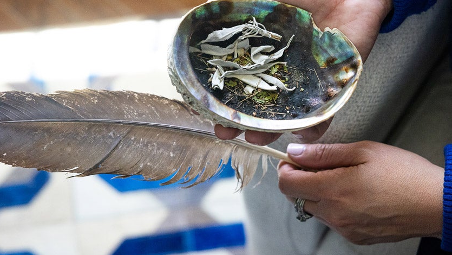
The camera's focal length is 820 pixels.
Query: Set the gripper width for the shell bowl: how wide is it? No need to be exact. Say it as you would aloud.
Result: four inches
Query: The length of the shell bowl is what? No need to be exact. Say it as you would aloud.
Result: five inches
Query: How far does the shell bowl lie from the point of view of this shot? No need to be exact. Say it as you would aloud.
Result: twenty-four inches
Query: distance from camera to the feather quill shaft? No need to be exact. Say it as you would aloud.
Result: twenty-five inches
